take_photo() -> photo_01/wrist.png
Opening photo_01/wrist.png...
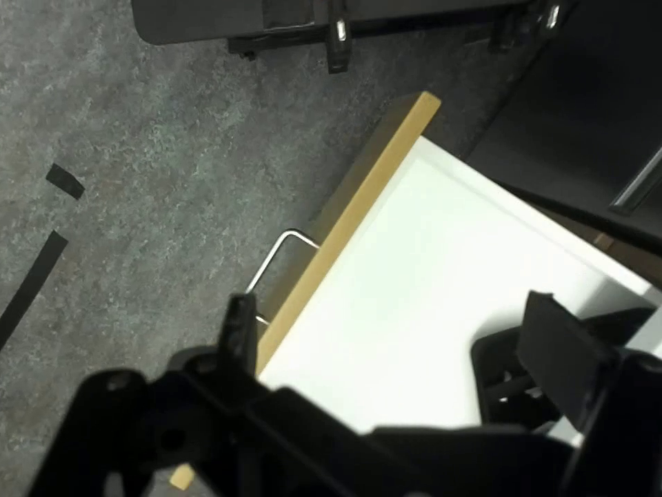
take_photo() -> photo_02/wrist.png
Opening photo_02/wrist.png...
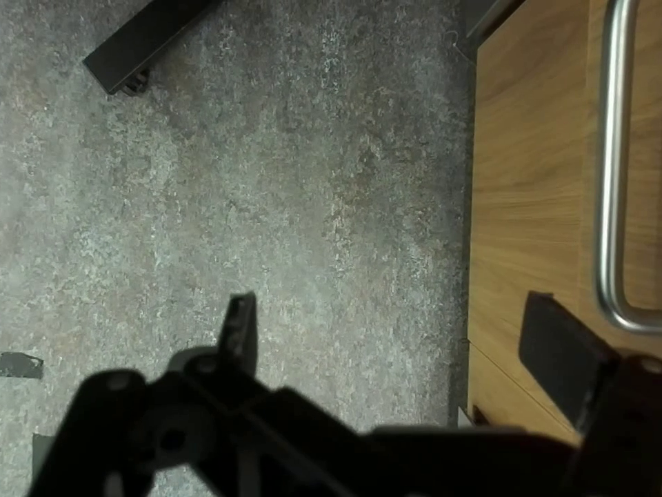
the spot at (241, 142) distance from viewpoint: 902 mm.
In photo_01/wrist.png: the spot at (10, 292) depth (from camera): 1327 mm.
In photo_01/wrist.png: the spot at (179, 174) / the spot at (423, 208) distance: 873 mm.
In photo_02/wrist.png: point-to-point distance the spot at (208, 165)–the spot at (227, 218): 101 mm.
